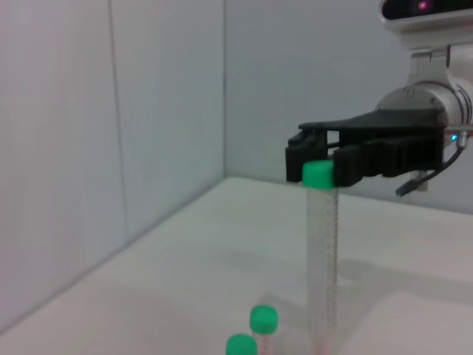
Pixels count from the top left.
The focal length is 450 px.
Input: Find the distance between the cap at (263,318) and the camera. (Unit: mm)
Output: 324
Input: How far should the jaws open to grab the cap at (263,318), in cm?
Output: 2.0
